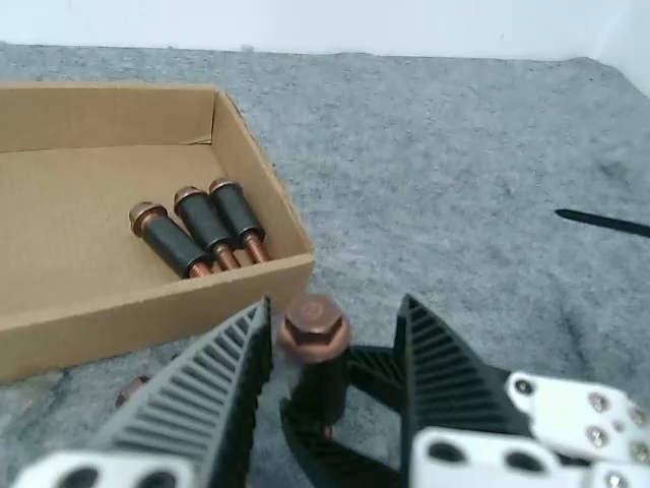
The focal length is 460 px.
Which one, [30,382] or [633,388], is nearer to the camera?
[30,382]

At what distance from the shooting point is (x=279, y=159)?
0.322 meters

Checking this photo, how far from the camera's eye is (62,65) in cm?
33.8

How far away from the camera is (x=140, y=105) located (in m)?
0.273

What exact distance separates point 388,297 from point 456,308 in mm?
40

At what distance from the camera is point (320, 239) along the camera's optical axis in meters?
0.275

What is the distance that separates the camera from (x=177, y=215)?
0.249 meters

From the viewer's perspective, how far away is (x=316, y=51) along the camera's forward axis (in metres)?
0.464

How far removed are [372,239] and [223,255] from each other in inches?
3.83

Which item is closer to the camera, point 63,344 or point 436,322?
point 436,322

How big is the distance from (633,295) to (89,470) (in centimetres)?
33.8

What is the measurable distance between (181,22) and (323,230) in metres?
0.240

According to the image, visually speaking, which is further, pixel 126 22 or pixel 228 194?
pixel 126 22

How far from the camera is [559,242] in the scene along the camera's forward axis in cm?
32.8

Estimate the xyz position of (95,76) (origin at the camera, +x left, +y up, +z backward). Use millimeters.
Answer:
(167, 124, -339)

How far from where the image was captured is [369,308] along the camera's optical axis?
0.246m

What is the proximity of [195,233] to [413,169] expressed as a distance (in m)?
0.186

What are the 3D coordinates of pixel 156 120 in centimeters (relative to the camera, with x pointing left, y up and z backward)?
(10.3, 7.7, -28.4)

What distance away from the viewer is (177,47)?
0.402 m

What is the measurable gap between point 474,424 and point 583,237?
0.311 m

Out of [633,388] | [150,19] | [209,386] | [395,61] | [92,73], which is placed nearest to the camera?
[209,386]

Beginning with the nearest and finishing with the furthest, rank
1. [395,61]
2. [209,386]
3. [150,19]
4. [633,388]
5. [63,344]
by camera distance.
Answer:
[209,386] → [63,344] → [633,388] → [150,19] → [395,61]

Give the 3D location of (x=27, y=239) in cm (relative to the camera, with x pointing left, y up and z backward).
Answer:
(14.3, 0.3, -22.3)
